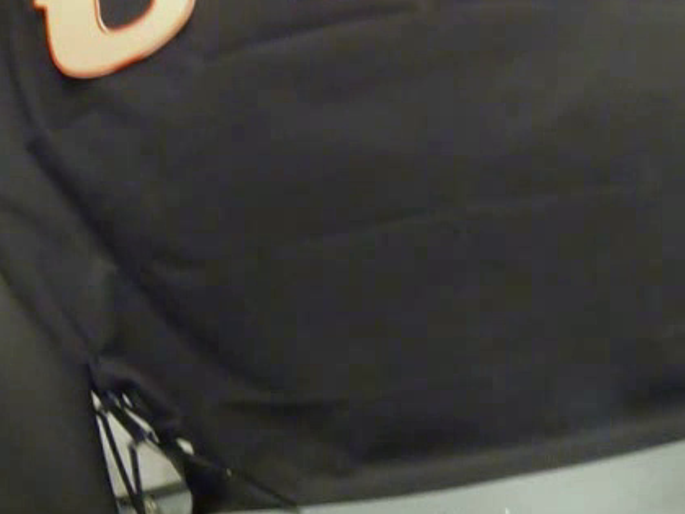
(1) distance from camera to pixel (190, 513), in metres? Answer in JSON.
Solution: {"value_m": 1.155}
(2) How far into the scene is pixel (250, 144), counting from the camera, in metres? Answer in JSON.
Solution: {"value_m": 0.843}
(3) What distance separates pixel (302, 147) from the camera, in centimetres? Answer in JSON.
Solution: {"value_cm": 84.1}
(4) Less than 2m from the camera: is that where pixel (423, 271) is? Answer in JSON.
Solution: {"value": true}
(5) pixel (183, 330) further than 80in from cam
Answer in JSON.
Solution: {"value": false}
